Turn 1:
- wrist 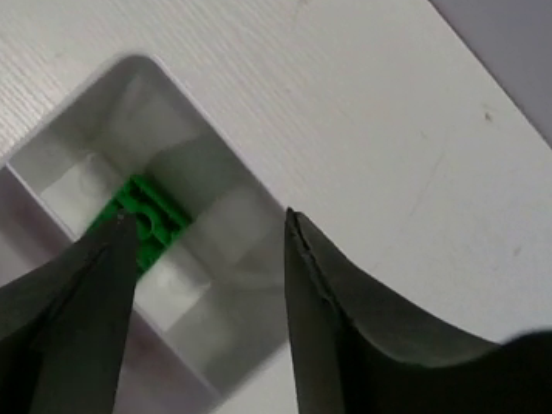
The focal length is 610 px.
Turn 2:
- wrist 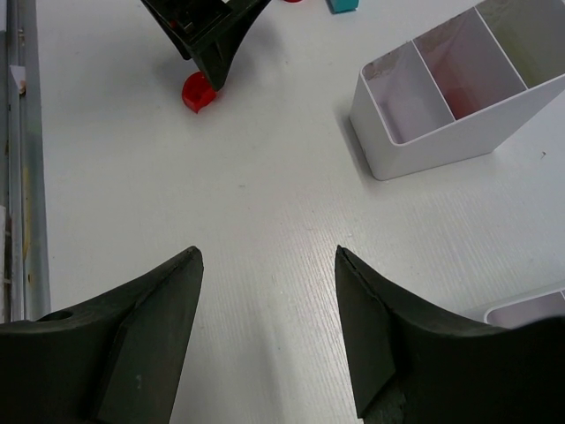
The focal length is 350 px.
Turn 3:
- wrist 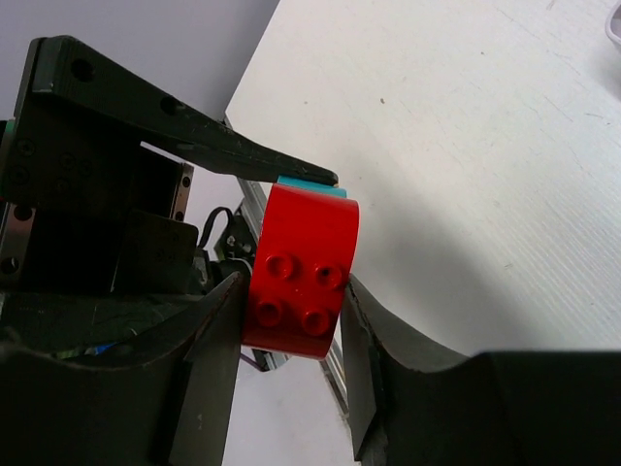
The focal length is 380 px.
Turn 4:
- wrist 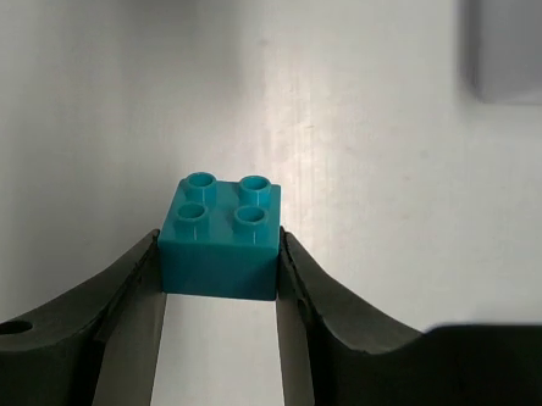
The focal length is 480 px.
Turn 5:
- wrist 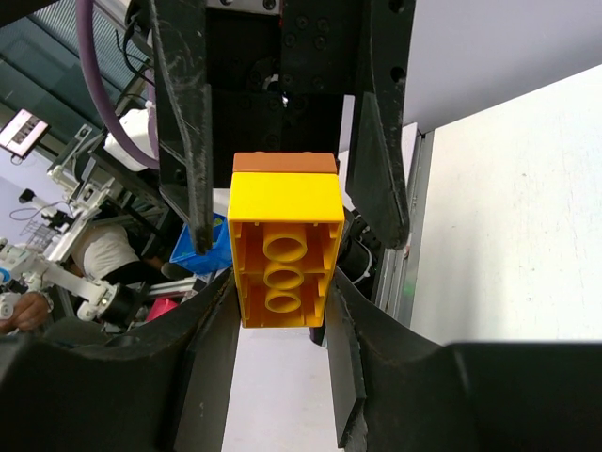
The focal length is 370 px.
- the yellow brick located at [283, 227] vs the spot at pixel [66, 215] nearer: the yellow brick located at [283, 227]
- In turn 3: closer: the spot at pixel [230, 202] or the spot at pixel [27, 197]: the spot at pixel [27, 197]
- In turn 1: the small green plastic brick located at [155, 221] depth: 25.7 centimetres
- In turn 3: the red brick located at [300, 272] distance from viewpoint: 12.6 centimetres
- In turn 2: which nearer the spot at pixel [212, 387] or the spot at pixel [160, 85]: the spot at pixel [212, 387]
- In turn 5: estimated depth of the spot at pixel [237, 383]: 61.5 centimetres
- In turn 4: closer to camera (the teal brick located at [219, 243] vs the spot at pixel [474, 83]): the teal brick located at [219, 243]
